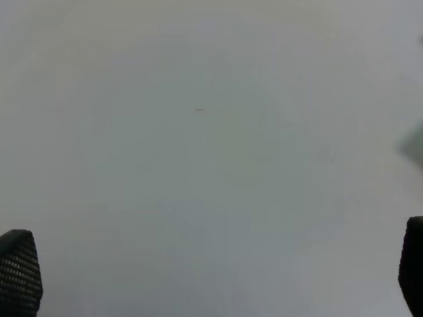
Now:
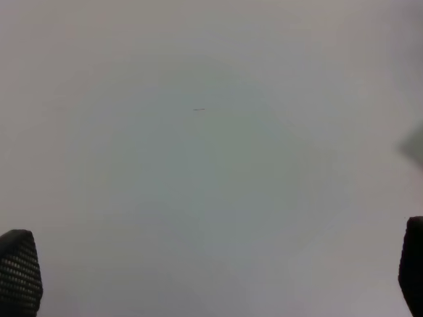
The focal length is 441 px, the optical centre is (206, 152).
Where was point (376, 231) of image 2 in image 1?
[376, 232]
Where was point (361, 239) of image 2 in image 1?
[361, 239]
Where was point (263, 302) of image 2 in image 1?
[263, 302]
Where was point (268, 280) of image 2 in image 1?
[268, 280]
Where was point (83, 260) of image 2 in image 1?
[82, 260]
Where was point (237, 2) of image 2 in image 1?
[238, 1]
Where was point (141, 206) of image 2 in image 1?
[141, 206]
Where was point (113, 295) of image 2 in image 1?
[112, 295]
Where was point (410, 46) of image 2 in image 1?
[411, 46]
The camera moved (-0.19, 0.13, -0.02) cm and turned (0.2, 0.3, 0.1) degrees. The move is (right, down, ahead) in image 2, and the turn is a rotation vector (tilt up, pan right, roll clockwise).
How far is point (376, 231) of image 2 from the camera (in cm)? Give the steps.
Match in image 1: (376, 232)
Lens distortion: small
Without the rotation = (376, 232) rotated by (-0.2, -0.3, -0.1) degrees = (374, 233)
Disparity in x = 374 - 376 = -2 px, too small to triangulate
Depth ≈ 39.0 cm
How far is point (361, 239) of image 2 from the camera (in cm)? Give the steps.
Match in image 1: (361, 239)
Lens distortion: small
Without the rotation = (361, 239) rotated by (-0.2, -0.3, -0.1) degrees = (359, 240)
Disparity in x = 359 - 361 = -2 px, too small to triangulate
Depth ≈ 38.5 cm
